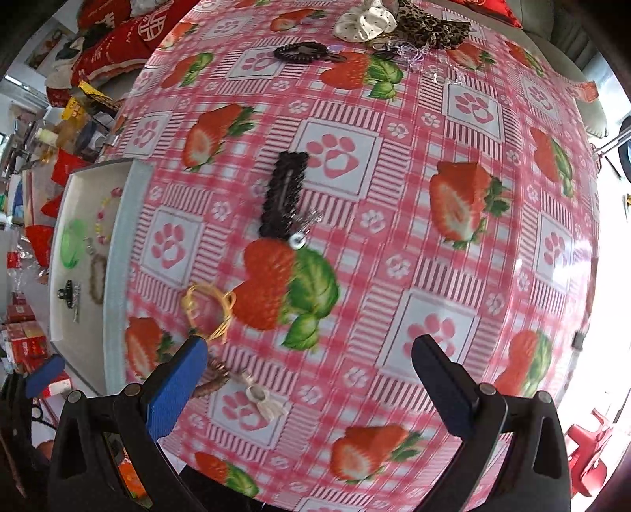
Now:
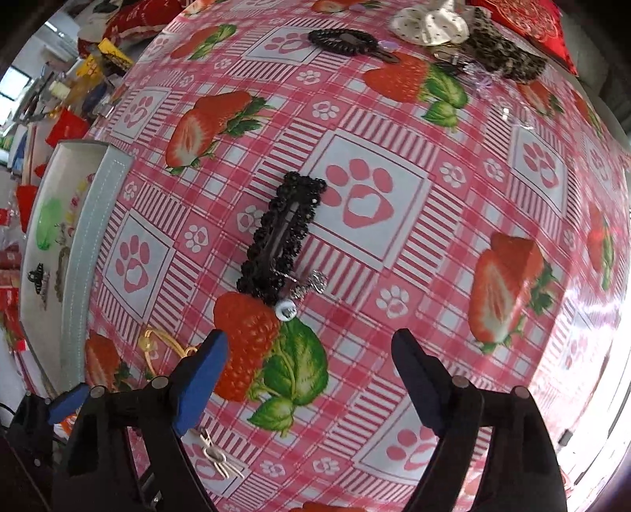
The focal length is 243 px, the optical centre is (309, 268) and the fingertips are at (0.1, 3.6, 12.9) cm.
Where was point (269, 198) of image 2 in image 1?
[271, 171]
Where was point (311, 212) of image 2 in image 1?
[302, 174]
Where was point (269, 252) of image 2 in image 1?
[277, 205]
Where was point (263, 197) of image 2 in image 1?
[266, 172]
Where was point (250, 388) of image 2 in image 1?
[280, 312]
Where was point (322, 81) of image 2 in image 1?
[291, 86]
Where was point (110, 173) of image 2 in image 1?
[136, 182]
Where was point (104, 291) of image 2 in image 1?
[142, 277]
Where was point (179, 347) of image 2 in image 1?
[218, 296]
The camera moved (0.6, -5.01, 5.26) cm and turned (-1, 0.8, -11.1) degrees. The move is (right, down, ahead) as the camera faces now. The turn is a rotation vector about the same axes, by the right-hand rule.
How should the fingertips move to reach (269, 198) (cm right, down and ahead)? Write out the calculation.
In image 1: (271, 171)
Lens distortion: too large to triangulate
Estimated depth ≈ 14.6 cm
Right of the camera ≈ -2.5 cm
Down from the camera ≈ -4.4 cm
Offset = (right, down, depth) − fingertips = (-2.5, -4.4, 14.6) − (0.1, 3.6, 12.9) = (-2.6, -8.0, 1.7) cm
If I closed now, would that point be between the fingertips? no
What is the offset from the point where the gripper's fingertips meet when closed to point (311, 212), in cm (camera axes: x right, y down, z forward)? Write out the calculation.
In image 1: (302, 174)
Lens distortion: too large to triangulate
Estimated depth ≈ 13.5 cm
Right of the camera = (x − centre x) × depth / focal length = (311 − 309) × 13.5 / 243 = 0.1 cm
Down from the camera = (y − centre y) × depth / focal length = (212 − 268) × 13.5 / 243 = -3.1 cm
Offset = (right, down, depth) − fingertips = (0.1, -3.1, 13.5) − (0.1, 3.6, 12.9) = (0.0, -6.7, 0.6) cm
If I closed now, would that point be between the fingertips? no
